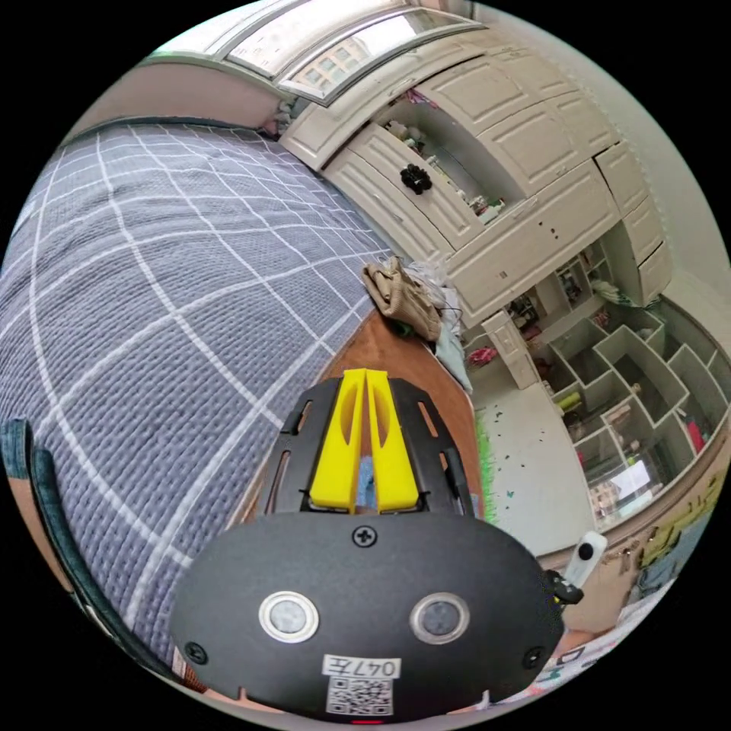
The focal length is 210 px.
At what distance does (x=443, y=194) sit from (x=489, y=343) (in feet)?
6.503

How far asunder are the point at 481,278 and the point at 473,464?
216.0cm

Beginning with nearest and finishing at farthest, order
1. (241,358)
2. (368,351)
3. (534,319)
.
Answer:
(241,358)
(368,351)
(534,319)

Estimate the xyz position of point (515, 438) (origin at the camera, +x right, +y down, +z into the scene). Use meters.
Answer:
(2.202, 0.972, 2.670)

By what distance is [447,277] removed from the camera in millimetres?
2287

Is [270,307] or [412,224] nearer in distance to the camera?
[270,307]

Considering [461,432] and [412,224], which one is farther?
[412,224]

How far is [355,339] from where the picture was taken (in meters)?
0.904

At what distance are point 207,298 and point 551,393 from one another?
4.102m

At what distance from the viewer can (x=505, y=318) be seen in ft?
7.700

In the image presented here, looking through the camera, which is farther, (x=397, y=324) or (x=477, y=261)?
(x=477, y=261)

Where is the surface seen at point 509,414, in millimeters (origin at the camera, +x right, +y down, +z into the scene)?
(2311, 676, 2999)

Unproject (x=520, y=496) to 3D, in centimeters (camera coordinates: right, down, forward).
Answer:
(193.5, 156.4, 202.9)

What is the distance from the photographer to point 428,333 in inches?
56.92

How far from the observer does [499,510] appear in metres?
2.119

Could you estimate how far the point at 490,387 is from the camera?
11.986ft

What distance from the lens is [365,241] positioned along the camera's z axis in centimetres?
184.4

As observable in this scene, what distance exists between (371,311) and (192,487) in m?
1.089

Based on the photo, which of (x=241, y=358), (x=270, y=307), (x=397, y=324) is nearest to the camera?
(x=241, y=358)

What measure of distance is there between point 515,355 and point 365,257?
2.440 metres

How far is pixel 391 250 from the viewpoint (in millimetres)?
2314

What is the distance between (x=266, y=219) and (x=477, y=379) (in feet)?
14.115

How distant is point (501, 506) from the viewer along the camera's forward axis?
2.132 m
